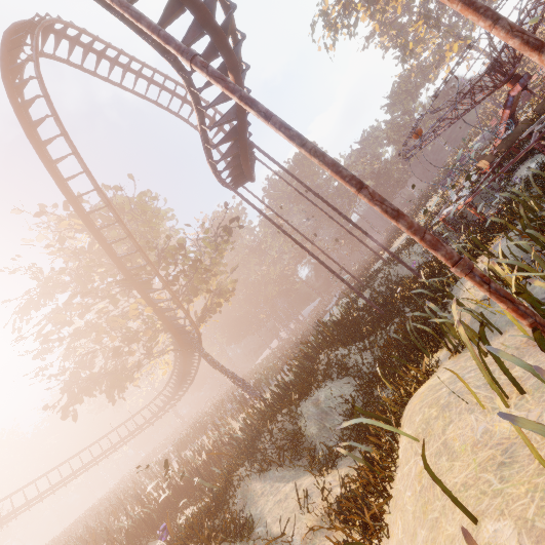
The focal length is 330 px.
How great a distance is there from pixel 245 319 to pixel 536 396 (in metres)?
63.1

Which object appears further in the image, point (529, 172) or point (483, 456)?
point (529, 172)

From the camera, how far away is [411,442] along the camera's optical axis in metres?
4.56

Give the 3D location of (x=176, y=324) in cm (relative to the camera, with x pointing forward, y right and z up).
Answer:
(2242, -635, -346)

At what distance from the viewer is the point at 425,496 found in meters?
3.65

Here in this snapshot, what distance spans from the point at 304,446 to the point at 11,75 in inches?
791

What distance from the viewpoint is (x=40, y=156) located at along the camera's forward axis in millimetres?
15735

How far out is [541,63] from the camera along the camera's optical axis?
3080mm

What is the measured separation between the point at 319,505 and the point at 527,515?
203 inches

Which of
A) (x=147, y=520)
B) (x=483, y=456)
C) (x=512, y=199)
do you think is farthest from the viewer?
(x=147, y=520)

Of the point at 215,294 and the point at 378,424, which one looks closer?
the point at 378,424

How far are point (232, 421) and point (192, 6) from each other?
2411cm

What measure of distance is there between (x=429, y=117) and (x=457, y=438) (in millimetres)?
67990

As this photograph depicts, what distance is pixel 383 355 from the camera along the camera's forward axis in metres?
9.97

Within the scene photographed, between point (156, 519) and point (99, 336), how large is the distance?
9.86 metres

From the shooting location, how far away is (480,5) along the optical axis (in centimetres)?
313

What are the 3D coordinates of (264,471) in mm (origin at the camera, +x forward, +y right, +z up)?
(8742, -182, -5192)

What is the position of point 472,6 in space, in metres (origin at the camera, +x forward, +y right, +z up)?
(3.15, 2.04, 2.70)

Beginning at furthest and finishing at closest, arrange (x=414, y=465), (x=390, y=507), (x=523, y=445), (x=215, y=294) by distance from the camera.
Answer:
(x=215, y=294) → (x=390, y=507) → (x=414, y=465) → (x=523, y=445)

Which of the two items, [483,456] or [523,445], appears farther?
[483,456]

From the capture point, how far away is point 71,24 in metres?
18.3

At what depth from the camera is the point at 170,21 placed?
710 cm

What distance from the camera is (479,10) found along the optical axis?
3.14 meters
